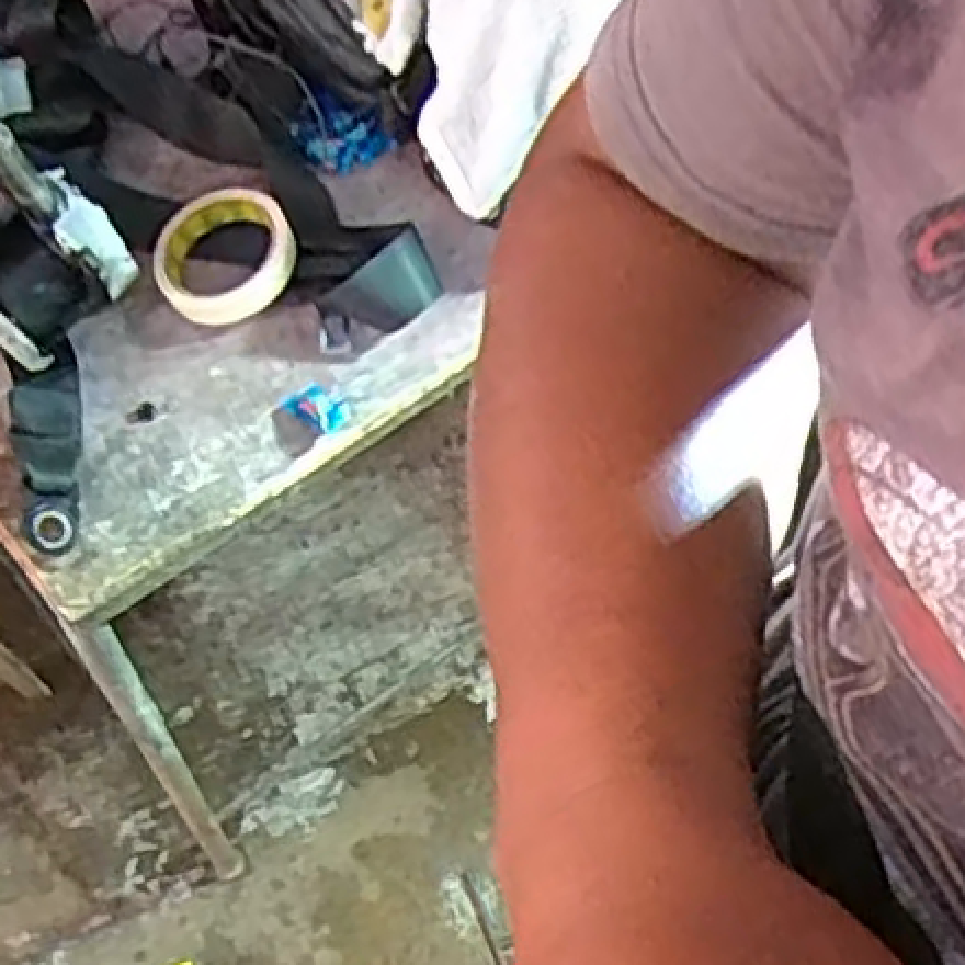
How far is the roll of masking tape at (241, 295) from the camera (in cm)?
88.3
